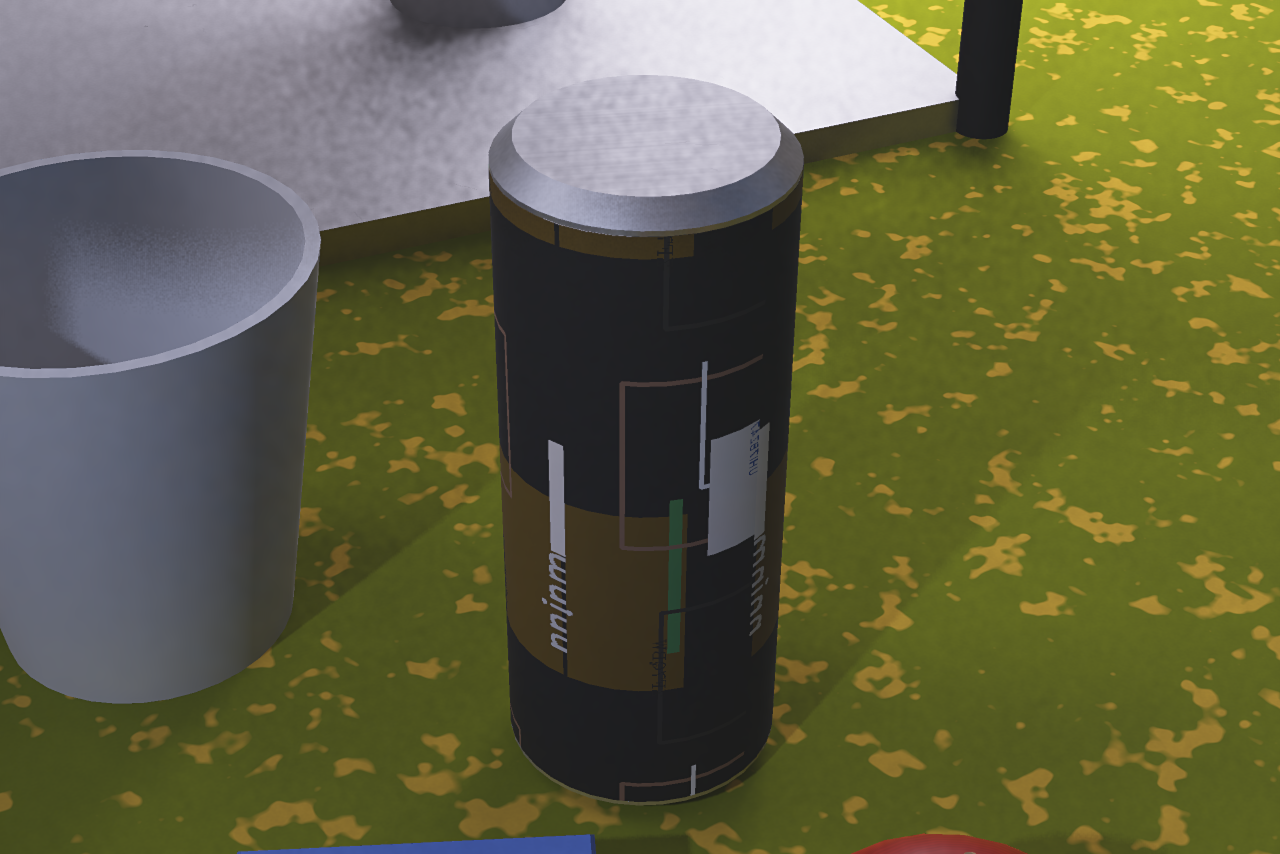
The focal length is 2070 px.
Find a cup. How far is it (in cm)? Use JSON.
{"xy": [160, 444], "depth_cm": 38.1}
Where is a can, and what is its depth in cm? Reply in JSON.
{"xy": [643, 427], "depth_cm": 34.7}
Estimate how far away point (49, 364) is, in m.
0.45
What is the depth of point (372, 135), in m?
0.61
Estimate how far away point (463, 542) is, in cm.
47.1
